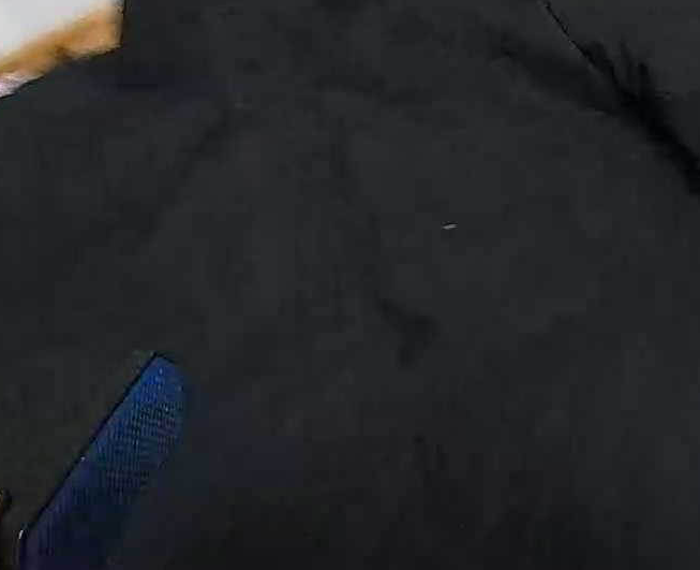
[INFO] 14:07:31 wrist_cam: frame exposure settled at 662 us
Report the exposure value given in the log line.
662 us
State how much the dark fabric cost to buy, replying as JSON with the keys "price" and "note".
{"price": null, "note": "The photo can't show what the fabric cost."}
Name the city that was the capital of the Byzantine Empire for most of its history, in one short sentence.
Constantinople was the capital of the Byzantine Empire for most of its history.
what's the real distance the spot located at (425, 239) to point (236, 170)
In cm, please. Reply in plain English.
It's about 12.8 cm.
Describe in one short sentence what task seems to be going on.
The gripper seems to be handling a piece of dark fabric, perhaps to fold or straighten it.
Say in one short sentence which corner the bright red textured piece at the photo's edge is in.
The textured piece is blue rather than red, and it's in the lower left corner.
